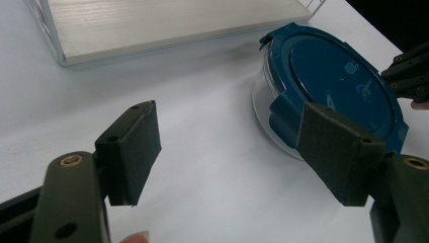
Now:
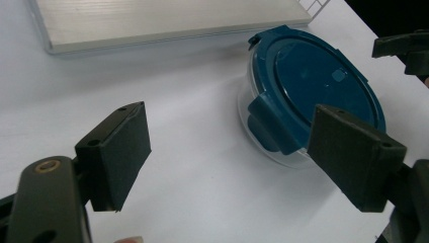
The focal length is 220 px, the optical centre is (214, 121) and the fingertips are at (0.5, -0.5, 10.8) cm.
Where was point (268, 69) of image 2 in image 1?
[285, 67]
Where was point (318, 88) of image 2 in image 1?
[334, 82]
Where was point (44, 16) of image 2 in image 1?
[57, 29]
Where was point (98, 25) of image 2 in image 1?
[108, 35]
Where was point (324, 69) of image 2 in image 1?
[336, 63]
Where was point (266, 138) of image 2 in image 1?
[291, 137]
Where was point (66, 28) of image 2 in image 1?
[77, 40]
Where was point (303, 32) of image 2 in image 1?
[311, 29]
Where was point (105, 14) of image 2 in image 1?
[114, 23]
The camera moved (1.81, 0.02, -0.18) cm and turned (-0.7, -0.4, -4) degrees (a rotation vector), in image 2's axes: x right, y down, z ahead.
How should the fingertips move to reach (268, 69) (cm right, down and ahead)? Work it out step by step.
In image 1: (285, 67)
Lens distortion: small
Without the rotation = (285, 67) rotated by (0.7, 0.4, 4) degrees = (291, 69)
Parallax in x = 291 - 268 = 23 px
Pixels from centre = 291 - 214 = 77 px
Depth = (focal length · move right - pixels from centre · move ahead) / parallax = (220 · 1.81 - 77 · (-0.18)) / 23 = (398.2 - (-13.86)) / 23 = 412.06 / 23 = 17.9 cm
Right of the camera = (x - centre x) · depth / focal length = (268 - 214) · 17.9 / 220 = 4.4 cm
Down from the camera = (y - centre y) · depth / focal length = (69 - 121) · 17.9 / 220 = -4.2 cm
Offset = (right, down, depth) - fingertips = (4.4, -4.2, 17.9) - (0.5, -0.5, 10.8) = (3.9, -3.7, 7.1) cm
Between the fingers? no
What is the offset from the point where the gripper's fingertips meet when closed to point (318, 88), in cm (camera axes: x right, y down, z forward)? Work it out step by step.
In image 1: (334, 82)
Lens distortion: small
Without the rotation = (334, 82) rotated by (0.7, 0.4, 4) degrees = (339, 88)
Parallax in x = 339 - 318 = 21 px
Pixels from centre = 339 - 214 = 125 px
Depth = (focal length · move right - pixels from centre · move ahead) / parallax = (220 · 1.81 - 125 · (-0.18)) / 21 = (398.2 - (-22.5)) / 21 = 420.7 / 21 = 20.0 cm
Right of the camera = (x - centre x) · depth / focal length = (318 - 214) · 20.0 / 220 = 9.5 cm
Down from the camera = (y - centre y) · depth / focal length = (88 - 121) · 20.0 / 220 = -3.0 cm
Offset = (right, down, depth) - fingertips = (9.5, -3.0, 20.0) - (0.5, -0.5, 10.8) = (9.0, -2.5, 9.2) cm
Between the fingers? no
